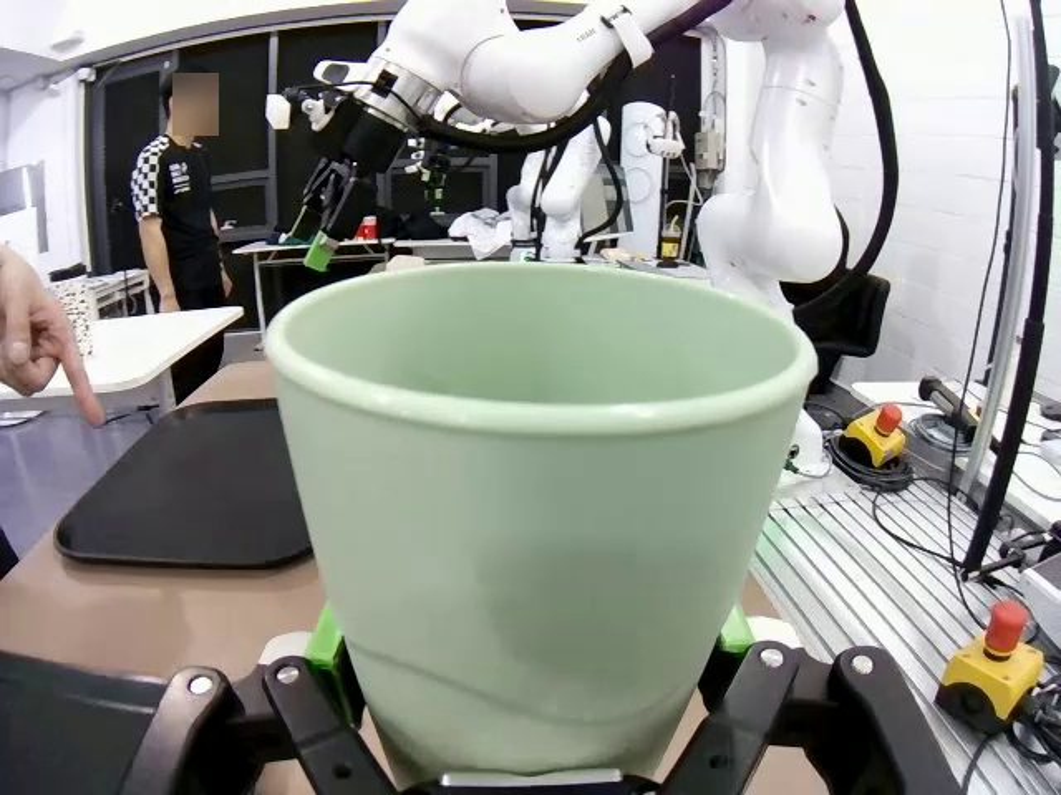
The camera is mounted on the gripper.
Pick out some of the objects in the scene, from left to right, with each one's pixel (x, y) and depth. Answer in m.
white table: [130, 365], 0.898 m
black tray: [211, 486], 0.509 m
white table: [262, 254], 4.066 m
white table: [441, 249], 3.779 m
white cloth: [486, 231], 3.666 m
white table: [828, 567], 0.631 m
black chair: [854, 327], 2.452 m
white table: [1036, 476], 0.696 m

